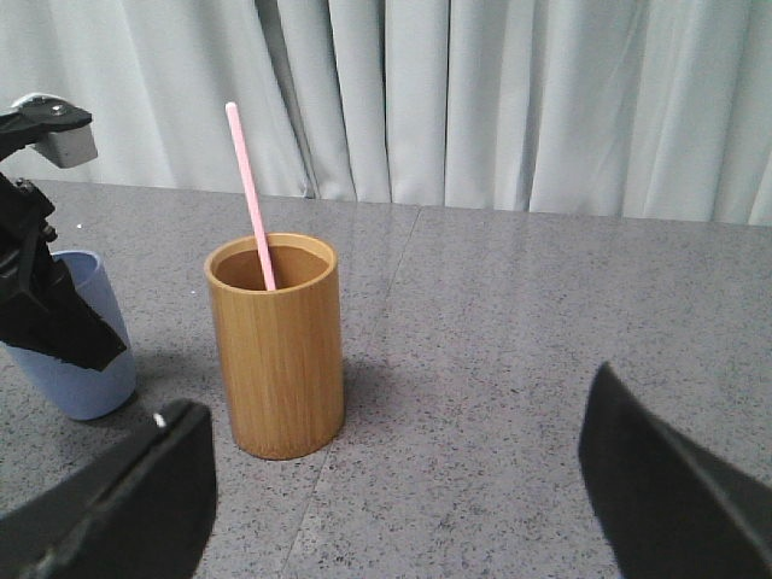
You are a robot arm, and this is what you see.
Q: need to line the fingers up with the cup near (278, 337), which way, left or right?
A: Left, judging by the image.
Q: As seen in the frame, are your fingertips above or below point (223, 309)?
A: The fingertips appear below point (223, 309) in the frame.
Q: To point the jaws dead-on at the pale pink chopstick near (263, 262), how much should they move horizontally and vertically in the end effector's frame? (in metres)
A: Shift 0.082 meters left and 0.056 meters down.
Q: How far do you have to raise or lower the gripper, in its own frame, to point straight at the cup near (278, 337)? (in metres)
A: It's 0.085 meters down.
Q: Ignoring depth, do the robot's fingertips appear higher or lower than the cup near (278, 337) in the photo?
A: In the photo, the robot's fingertips appear lower than the cup near (278, 337).
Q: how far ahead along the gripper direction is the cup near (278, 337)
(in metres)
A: 0.215 meters along the approach axis.
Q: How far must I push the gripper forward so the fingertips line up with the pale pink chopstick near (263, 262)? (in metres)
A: Still 0.265 meters.
